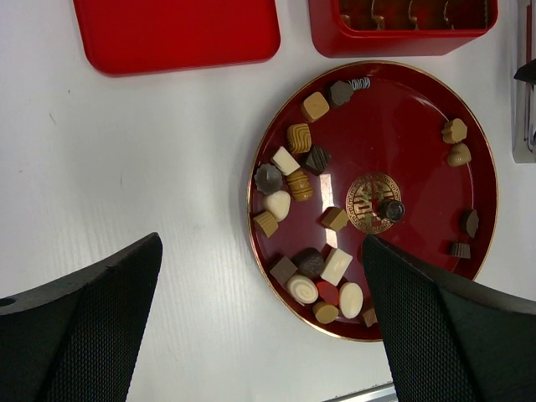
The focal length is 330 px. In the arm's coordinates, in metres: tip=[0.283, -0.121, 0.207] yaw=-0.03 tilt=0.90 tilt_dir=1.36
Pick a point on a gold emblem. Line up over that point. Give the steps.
Gold emblem: at (373, 201)
Spot straight below the gripper: (221, 220)
Offset right in the picture ≈ 0.169 m
Offset up in the picture ≈ 0.020 m
Picture right, in the arm's axes = (cos(yaw), sin(yaw)) = (cos(-0.03), sin(-0.03)) = (1.000, -0.030)
Picture up, in the arm's axes = (-sin(yaw), cos(yaw)) = (0.030, 1.000)
Move = offset right · picture right + offset up · picture up = 0.169 · (1.000, -0.030) + 0.020 · (0.030, 1.000) = (0.170, 0.015) m
Target = tip + move = (0.283, -0.121) + (0.170, 0.015) = (0.453, -0.106) m
Length of the move = √(0.170² + 0.015²) = 0.171 m
Already lined up (within 0.02 m)? 0.171 ≥ 0.02, so no
